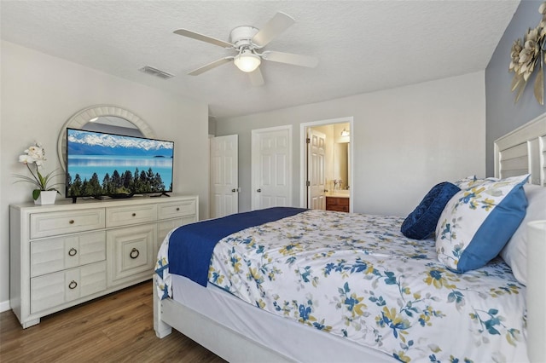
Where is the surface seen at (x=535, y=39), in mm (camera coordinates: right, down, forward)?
(1540, -834, 1456)

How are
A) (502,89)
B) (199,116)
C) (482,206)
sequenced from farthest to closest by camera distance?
(199,116)
(502,89)
(482,206)

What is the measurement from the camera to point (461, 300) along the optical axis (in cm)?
88

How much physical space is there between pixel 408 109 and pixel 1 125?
4422 mm

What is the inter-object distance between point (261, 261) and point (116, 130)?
8.64 ft

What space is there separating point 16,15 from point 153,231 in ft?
7.15

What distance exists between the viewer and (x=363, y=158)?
12.0 ft

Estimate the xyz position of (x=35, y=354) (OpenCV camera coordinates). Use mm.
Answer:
(-1650, 1200, 1723)

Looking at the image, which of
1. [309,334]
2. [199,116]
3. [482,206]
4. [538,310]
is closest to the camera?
[538,310]

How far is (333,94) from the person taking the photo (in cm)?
365

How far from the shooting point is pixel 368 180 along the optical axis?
3.62 m

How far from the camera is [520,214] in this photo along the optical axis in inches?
37.6

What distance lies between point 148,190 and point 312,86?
2.56 m

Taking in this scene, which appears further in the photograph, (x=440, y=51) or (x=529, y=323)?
(x=440, y=51)

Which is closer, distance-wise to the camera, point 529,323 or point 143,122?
point 529,323

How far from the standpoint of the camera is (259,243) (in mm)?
1511

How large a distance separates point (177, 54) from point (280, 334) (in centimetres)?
260

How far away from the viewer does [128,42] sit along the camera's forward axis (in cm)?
226

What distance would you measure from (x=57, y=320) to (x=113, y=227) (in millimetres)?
863

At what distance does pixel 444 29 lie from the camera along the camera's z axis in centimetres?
208

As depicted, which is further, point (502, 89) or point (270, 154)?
point (270, 154)

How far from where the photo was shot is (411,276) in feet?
3.32

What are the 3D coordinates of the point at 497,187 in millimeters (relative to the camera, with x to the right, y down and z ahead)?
(941, 27, 1038)
